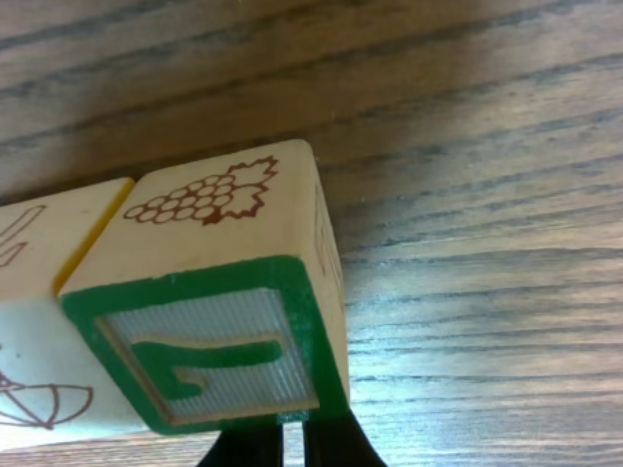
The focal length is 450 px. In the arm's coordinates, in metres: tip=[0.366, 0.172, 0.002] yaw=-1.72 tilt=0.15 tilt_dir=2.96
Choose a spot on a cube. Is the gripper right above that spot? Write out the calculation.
Cube: pixel (203, 291)
Spot straight below the gripper: (304, 359)
Gap right in the image ~ -0.011 m
Gap up in the image ~ 0.048 m
Image right, in the arm's axes = (cos(yaw), sin(yaw)) = (cos(-1.72), sin(-1.72)) = (-0.149, -0.989)
Image up, in the arm's axes = (-sin(yaw), cos(yaw)) = (0.989, -0.149)
Move = gap right * image right + gap up * image up = -0.011 * (-0.149, -0.989) + 0.048 * (0.989, -0.149) = (0.049, 0.004) m
Goal = tip + move = (0.366, 0.172) + (0.049, 0.004) = (0.415, 0.176) m
Length of the move = sqrt(0.049**2 + 0.004**2) = 0.049 m
Lined up (within 0.02 m)? 0.049 >= 0.02, so no
